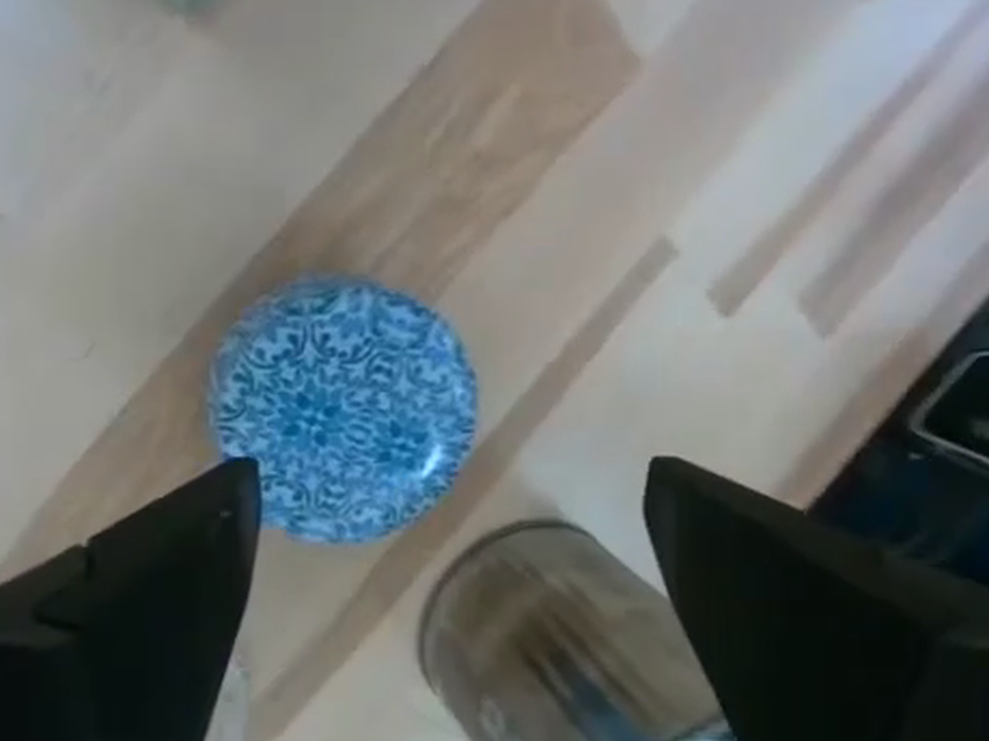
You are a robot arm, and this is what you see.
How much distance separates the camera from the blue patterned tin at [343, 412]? Approx. 6.4 inches.
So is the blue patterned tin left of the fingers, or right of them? Left.
